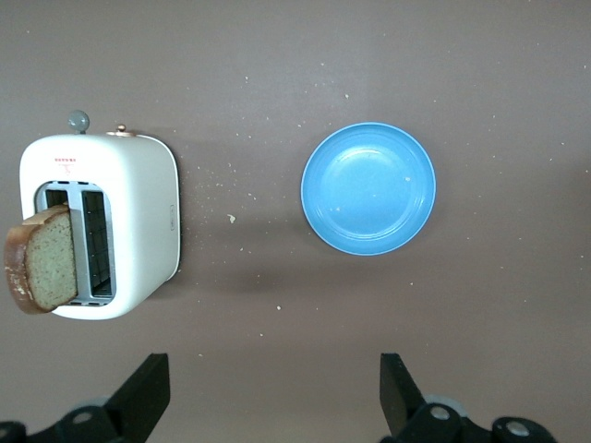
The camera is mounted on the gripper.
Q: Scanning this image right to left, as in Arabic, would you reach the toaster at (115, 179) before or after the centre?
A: after
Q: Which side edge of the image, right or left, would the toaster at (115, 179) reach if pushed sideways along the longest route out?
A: right
